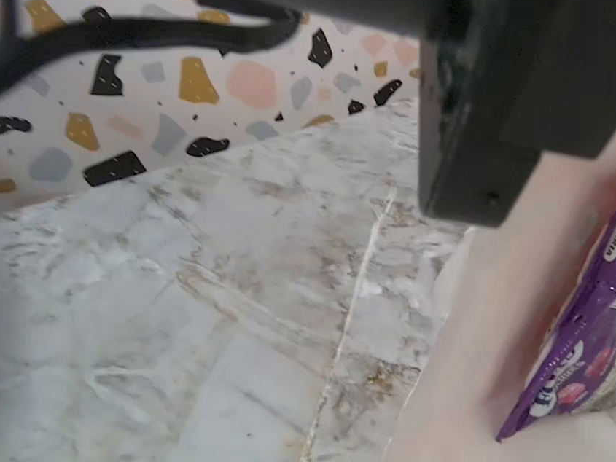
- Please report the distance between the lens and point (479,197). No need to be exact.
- roughly 7 cm
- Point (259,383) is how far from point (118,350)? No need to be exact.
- roughly 11 cm
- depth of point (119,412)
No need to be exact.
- roughly 35 cm
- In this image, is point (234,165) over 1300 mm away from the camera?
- no
